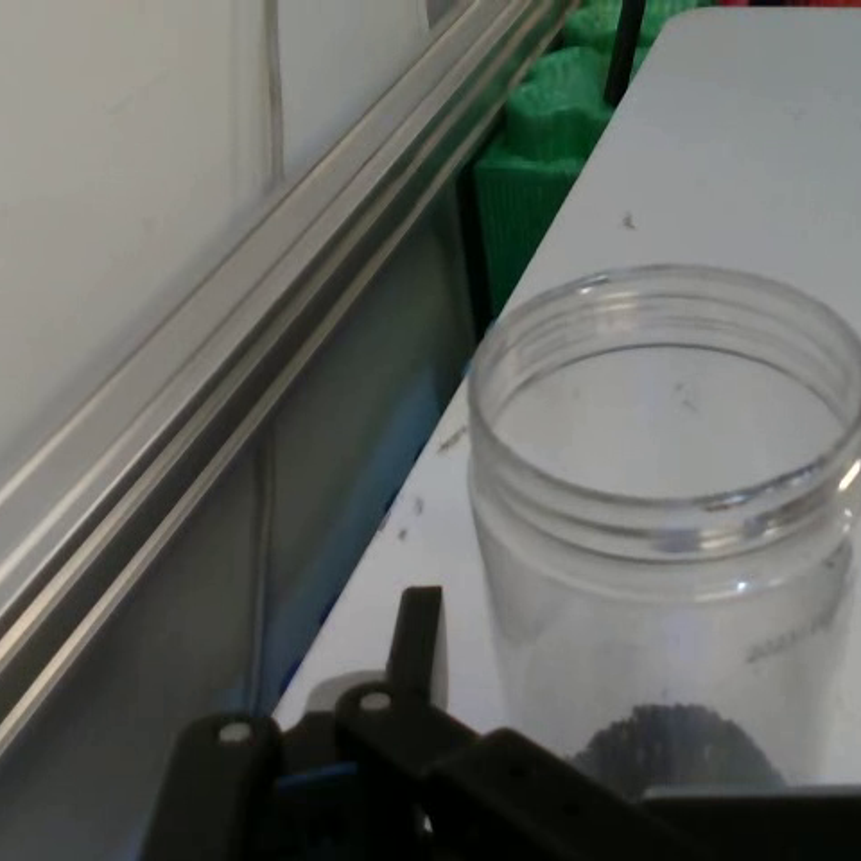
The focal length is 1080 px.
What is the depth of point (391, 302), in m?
0.867
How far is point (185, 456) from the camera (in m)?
0.481
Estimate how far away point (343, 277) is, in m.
0.613
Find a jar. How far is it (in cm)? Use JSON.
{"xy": [671, 413], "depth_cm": 20.2}
